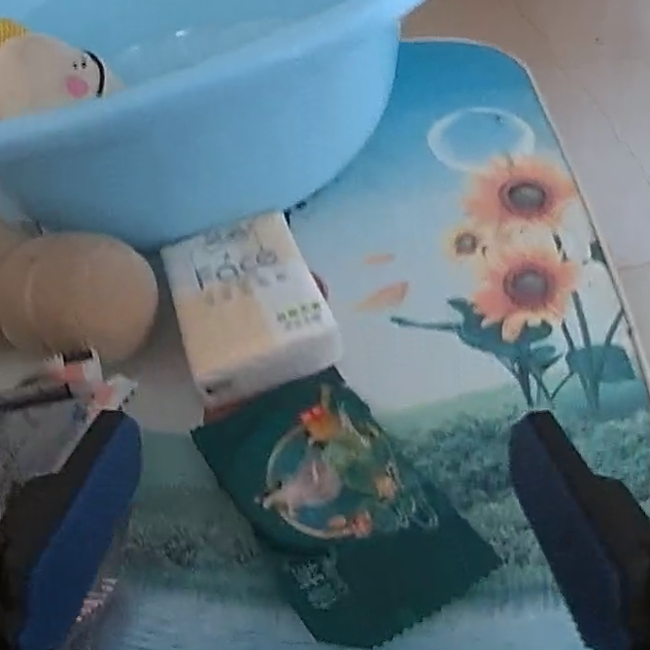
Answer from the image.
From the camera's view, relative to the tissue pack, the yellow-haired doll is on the left.
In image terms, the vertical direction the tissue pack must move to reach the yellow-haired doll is up.
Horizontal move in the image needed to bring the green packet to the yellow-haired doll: left.
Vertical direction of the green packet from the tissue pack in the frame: down
